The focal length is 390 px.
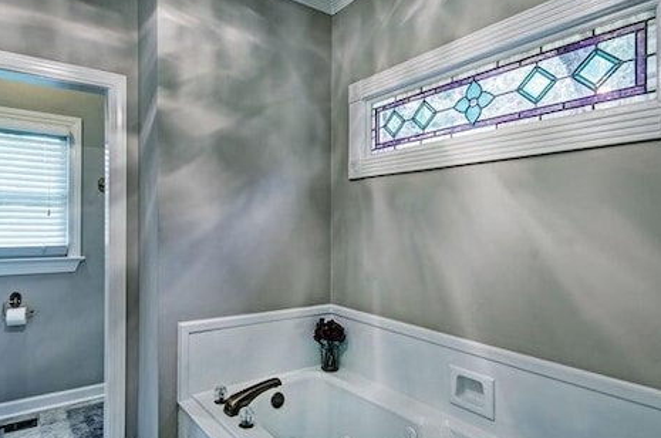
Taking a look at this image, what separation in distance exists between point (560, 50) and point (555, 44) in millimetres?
32

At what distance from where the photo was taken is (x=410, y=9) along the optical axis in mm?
1994

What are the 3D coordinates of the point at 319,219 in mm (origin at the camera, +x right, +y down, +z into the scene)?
(-80, 5, 2362)

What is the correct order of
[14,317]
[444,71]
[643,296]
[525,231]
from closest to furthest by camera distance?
1. [643,296]
2. [525,231]
3. [444,71]
4. [14,317]

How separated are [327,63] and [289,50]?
0.28 metres

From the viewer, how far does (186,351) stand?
1.83 metres

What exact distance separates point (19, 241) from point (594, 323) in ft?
10.7

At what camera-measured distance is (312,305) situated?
7.58 ft

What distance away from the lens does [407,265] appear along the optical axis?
196cm

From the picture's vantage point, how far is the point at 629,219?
133 centimetres

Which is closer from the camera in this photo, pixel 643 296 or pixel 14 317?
pixel 643 296

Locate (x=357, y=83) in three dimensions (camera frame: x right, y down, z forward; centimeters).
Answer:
(14, -77, 226)

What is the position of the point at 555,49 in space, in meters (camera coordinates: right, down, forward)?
(0.81, -0.62, 1.55)

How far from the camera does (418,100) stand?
6.60 ft

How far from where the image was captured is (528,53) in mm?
1618

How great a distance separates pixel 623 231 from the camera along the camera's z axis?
134cm

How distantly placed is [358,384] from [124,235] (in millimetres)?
1473

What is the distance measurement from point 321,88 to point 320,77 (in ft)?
0.22

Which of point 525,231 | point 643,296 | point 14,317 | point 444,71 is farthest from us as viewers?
point 14,317

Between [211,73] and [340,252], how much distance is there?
1220 millimetres

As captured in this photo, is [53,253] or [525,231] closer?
[525,231]

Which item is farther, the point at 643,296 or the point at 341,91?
the point at 341,91

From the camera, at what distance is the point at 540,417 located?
1.47m
